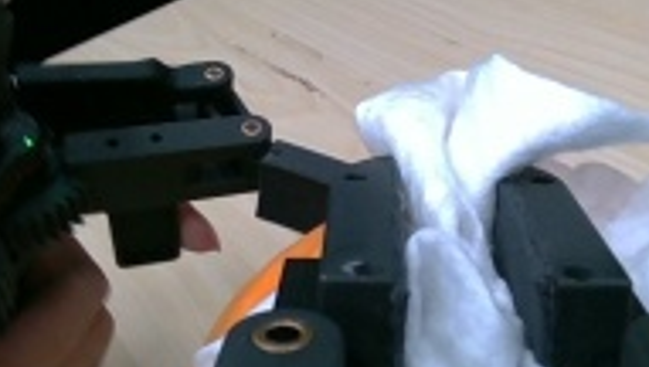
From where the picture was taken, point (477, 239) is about 9.2cm away.
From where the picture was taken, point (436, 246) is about 8.7cm away.
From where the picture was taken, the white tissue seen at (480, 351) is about 7.8cm away.
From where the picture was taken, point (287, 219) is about 18.6cm away.
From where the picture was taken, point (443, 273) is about 8.5cm away.
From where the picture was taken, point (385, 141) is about 12.1cm away.
